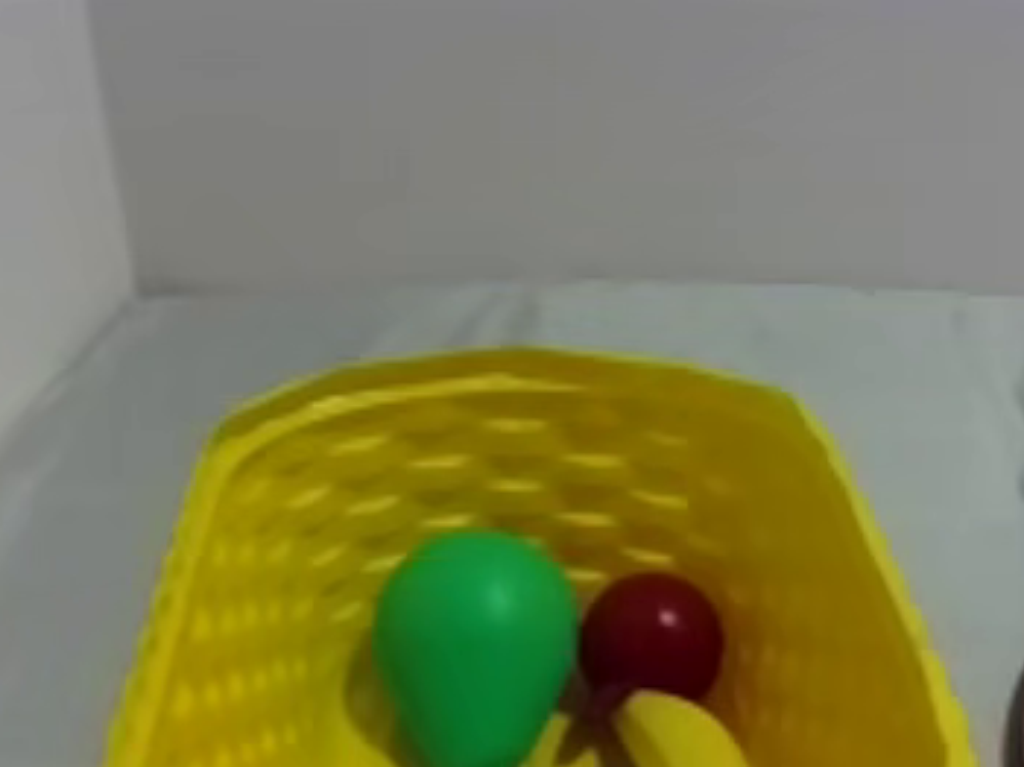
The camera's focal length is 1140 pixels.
width of the small red fruit? Measure in millimetres. Answer: 46
distance the basket at pixel (296, 581) and the pear at pixel (475, 654)
Measure in millimetres. Answer: 76
